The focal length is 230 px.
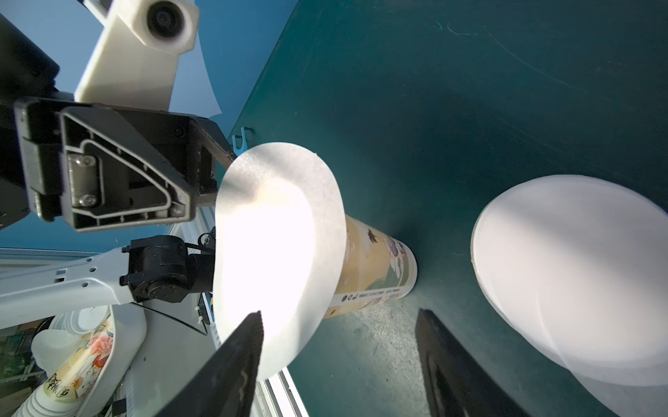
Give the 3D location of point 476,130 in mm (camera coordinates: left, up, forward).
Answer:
(-153, 69, 250)

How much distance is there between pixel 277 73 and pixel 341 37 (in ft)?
0.58

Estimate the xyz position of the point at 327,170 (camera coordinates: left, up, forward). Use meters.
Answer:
(0.003, 0.015, 0.127)

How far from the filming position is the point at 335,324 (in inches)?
11.57

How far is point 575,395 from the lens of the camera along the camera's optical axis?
0.17m

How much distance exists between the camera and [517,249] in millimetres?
204

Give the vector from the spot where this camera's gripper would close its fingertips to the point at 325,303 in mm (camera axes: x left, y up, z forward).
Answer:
(4, 5, 16)

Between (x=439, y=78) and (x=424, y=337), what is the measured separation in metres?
0.29

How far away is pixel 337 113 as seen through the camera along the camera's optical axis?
14.98 inches

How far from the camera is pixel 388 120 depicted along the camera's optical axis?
0.32m

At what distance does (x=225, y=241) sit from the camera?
0.16 meters

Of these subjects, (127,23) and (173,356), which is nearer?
(127,23)

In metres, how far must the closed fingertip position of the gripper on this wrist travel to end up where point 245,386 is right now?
0.04

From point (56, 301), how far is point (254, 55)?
1.756ft

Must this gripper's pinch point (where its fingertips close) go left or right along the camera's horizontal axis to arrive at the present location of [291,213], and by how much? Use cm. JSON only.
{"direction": "left", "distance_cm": 2.4}

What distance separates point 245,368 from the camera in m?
0.08

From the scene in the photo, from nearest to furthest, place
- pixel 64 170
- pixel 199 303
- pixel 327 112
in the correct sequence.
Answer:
pixel 64 170 < pixel 327 112 < pixel 199 303

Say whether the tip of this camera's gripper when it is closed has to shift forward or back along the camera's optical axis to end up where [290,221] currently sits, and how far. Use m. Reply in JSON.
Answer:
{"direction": "forward", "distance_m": 0.038}

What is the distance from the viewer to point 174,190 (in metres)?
0.13

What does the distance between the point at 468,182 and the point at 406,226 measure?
0.08 metres

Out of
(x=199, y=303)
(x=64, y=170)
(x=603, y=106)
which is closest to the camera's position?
(x=64, y=170)

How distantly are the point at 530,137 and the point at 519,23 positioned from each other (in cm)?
12.5

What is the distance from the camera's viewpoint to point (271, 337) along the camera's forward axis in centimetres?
12.1

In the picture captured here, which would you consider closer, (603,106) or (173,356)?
(603,106)

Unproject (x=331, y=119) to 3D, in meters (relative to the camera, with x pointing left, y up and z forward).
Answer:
(0.003, 0.124, 0.387)

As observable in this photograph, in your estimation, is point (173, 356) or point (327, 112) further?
point (173, 356)

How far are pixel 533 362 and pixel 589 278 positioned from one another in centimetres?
7.4
